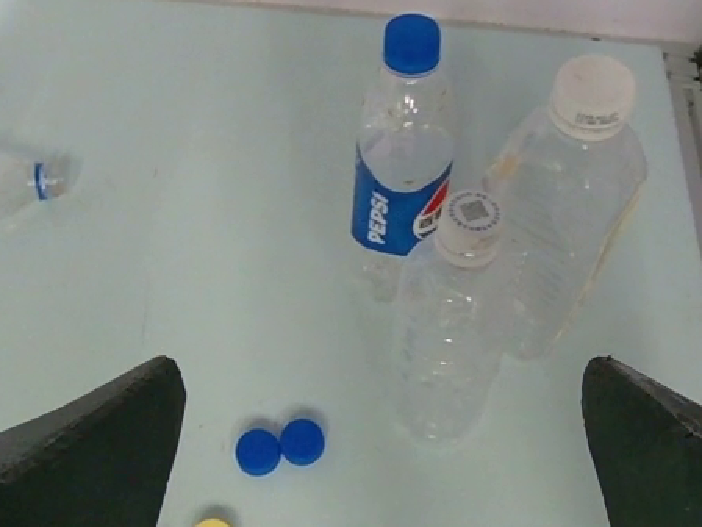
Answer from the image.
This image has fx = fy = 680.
> Who is nearer to the camera, the white cap at <590, 107> or the small blue cap at <300, 435>? Reply in plain English.
The nearer one is the white cap.
> How far does the white cap at <590, 107> sit from the small blue cap at <300, 435>? Reply in plain English.
The distance is about 27.8cm.
> How wide do my fingers need to spread to hold the white cap at <590, 107>? Reply in plain English.
Roughly 4.0cm.
